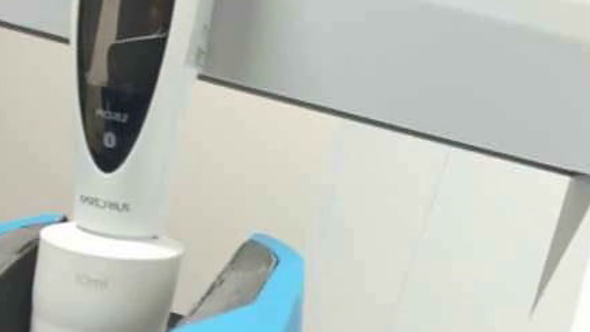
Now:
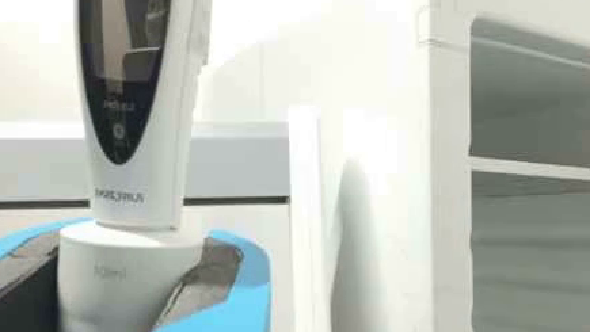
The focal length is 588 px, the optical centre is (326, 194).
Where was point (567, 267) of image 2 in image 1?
out of view
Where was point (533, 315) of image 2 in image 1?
out of view
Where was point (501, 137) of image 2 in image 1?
out of view
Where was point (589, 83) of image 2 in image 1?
out of view
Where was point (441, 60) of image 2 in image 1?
out of view
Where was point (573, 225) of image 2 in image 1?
out of view
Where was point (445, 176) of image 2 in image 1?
out of view
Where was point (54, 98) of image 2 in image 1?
out of view
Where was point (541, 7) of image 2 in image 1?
out of view
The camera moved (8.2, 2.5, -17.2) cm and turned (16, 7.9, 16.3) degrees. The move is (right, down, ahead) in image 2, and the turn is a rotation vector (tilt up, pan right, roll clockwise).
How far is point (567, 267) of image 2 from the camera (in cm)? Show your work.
Match in image 1: out of view, so can't triangulate
Estimated depth ≈ 58.4 cm
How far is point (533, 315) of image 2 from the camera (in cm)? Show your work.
Match in image 1: out of view, so can't triangulate
Estimated depth ≈ 61.7 cm
